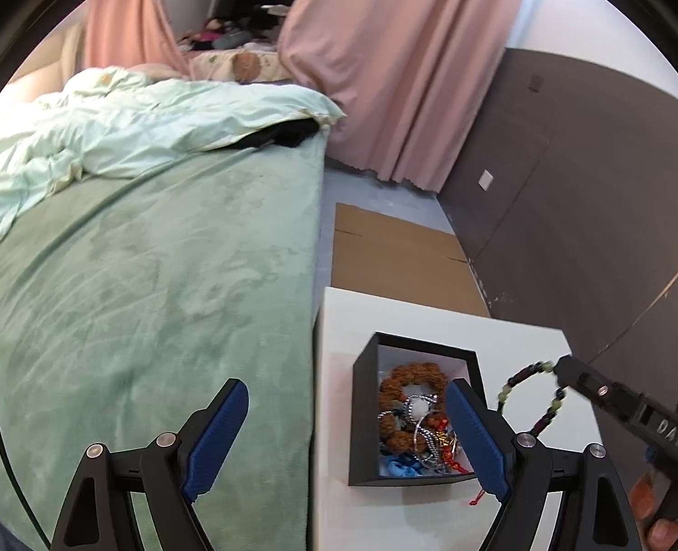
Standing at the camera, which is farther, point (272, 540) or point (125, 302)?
point (125, 302)

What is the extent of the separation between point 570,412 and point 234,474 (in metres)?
0.426

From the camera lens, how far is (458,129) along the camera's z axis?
1.336 m

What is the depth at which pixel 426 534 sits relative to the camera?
0.147 meters

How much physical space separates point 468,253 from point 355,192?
66.6 centimetres

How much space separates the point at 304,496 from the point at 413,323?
21.8cm

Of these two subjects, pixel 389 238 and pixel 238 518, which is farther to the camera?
pixel 389 238

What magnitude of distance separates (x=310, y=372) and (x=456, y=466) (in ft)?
0.507

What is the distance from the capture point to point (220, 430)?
0.078 metres

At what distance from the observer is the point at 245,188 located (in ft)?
1.431

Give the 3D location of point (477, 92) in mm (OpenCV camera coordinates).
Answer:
(745, -1038, 1176)

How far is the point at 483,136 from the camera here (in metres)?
1.254

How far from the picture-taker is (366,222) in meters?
1.285

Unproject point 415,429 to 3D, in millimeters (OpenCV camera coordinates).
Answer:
(57, 113, 181)

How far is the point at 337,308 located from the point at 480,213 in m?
1.214

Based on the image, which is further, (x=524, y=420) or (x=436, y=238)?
(x=436, y=238)

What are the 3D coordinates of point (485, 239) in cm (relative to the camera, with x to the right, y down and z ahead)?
(67.0, -17.7, 116.9)

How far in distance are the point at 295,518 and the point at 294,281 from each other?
0.786 ft

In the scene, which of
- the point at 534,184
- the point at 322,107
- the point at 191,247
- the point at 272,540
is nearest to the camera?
the point at 272,540

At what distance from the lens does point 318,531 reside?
0.458ft

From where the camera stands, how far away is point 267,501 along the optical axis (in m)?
0.150

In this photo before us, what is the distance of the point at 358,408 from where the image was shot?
0.203 m

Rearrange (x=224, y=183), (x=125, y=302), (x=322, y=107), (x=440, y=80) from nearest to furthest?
(x=125, y=302), (x=224, y=183), (x=322, y=107), (x=440, y=80)
